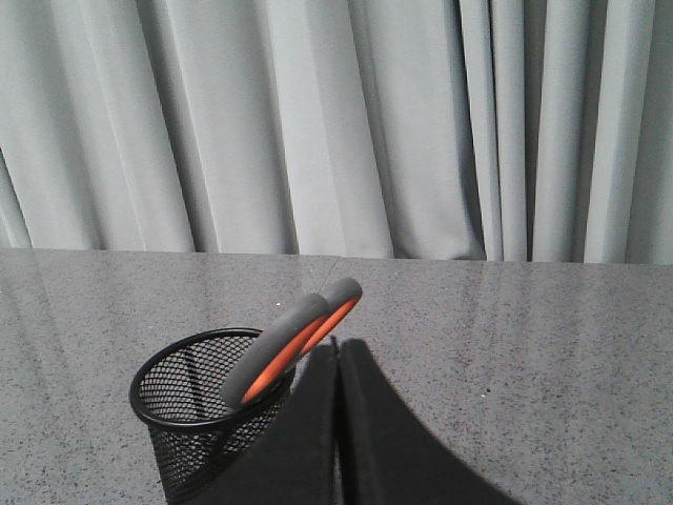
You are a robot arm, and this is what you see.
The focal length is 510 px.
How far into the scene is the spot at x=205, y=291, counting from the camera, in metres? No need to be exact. About 0.60 metres.
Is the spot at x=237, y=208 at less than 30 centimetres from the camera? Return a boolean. False
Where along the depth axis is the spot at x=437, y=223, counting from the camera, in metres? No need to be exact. I'd estimate 0.66 metres.
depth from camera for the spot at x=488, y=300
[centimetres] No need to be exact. Around 53 centimetres.
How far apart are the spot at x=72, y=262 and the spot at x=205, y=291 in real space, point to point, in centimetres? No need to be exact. Around 25 centimetres.
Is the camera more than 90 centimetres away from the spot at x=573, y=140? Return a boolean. False
